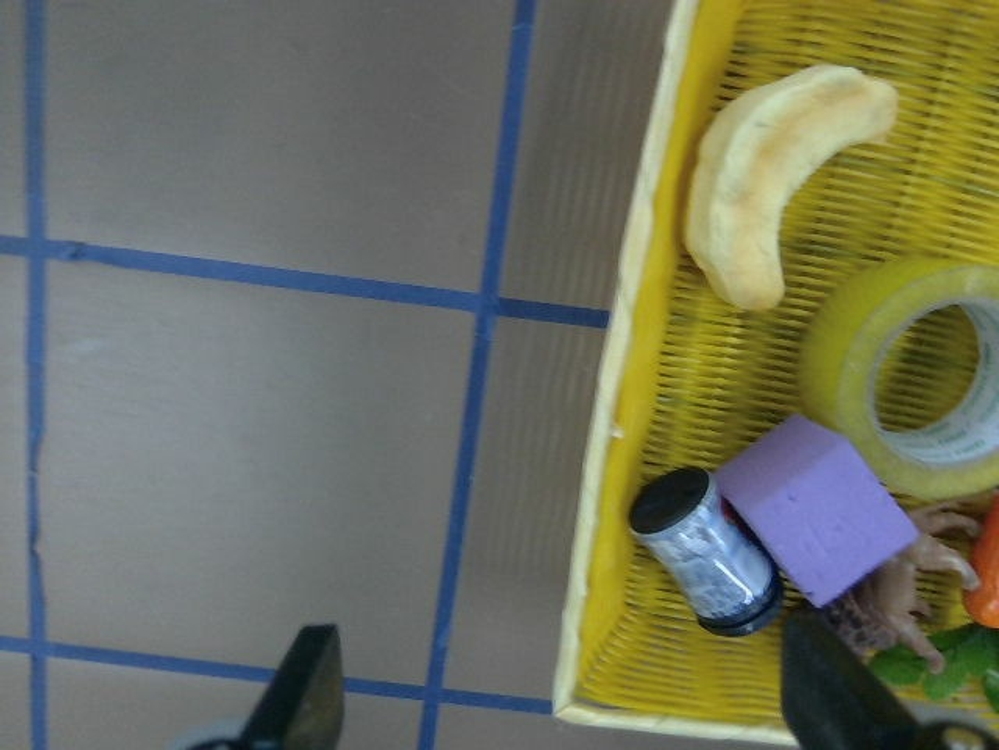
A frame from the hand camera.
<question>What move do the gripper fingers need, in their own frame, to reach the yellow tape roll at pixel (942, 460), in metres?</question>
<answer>right by 0.20; up by 0.00; forward by 0.18</answer>
